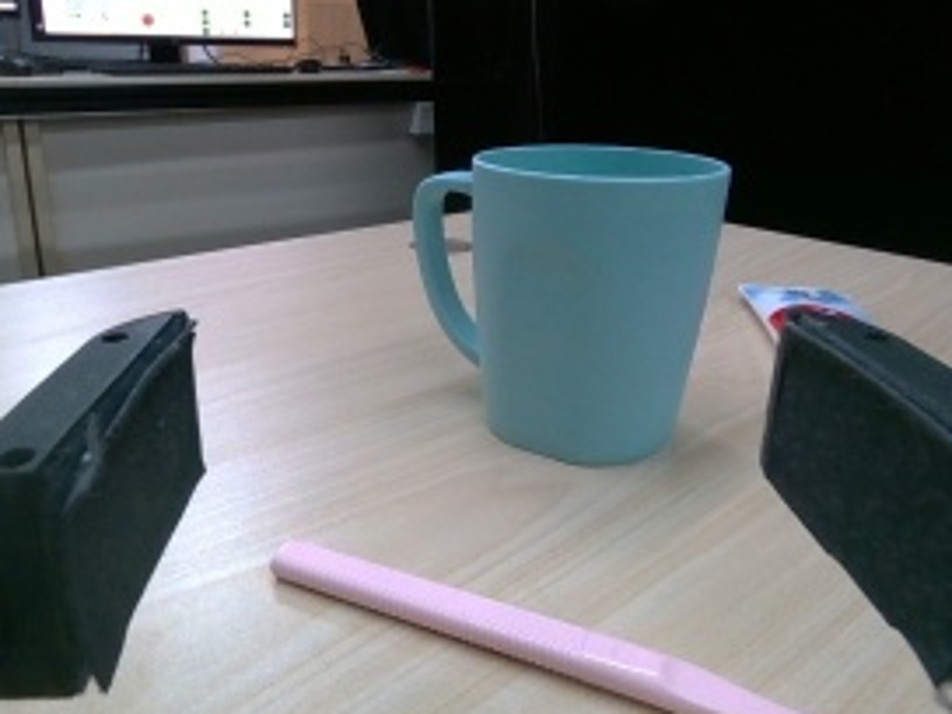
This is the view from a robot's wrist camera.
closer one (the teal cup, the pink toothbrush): the pink toothbrush
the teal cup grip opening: 10.9 cm
